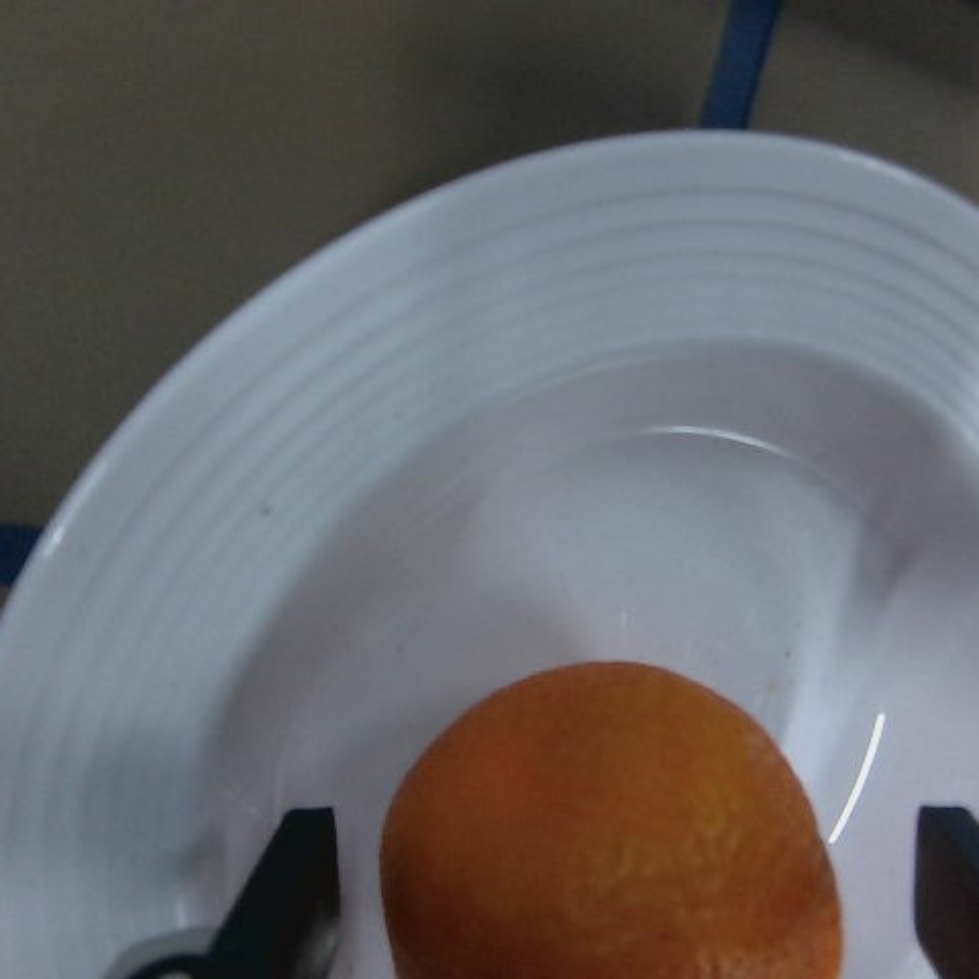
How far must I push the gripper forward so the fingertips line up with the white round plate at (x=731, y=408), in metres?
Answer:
0.033
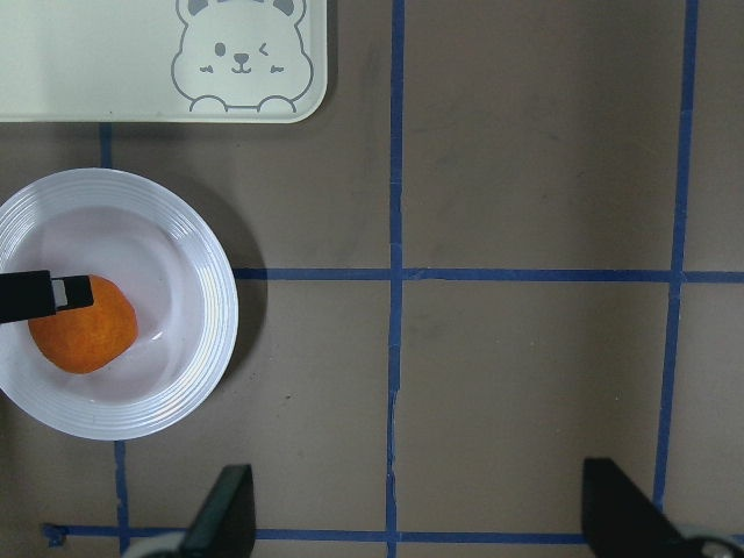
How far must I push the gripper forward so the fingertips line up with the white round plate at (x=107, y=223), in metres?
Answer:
0.285
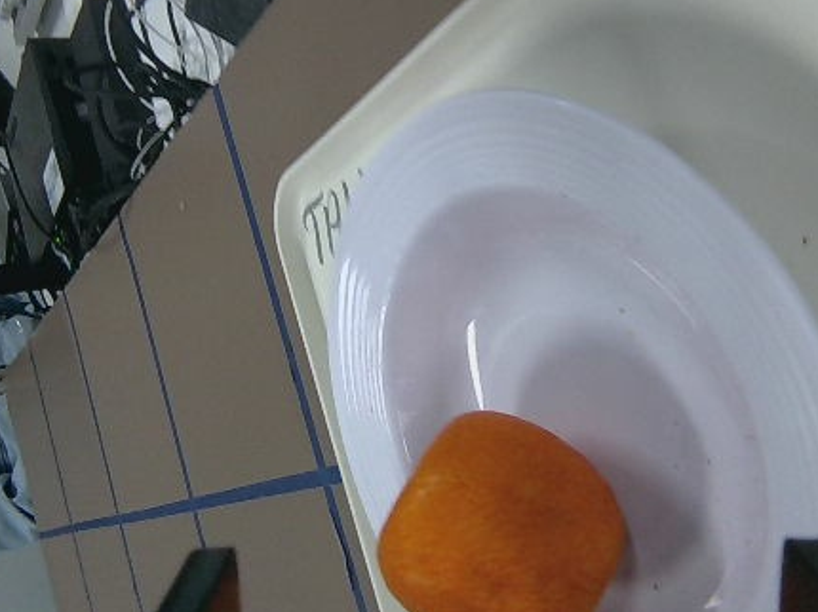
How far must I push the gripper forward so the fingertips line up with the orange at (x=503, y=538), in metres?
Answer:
0.103
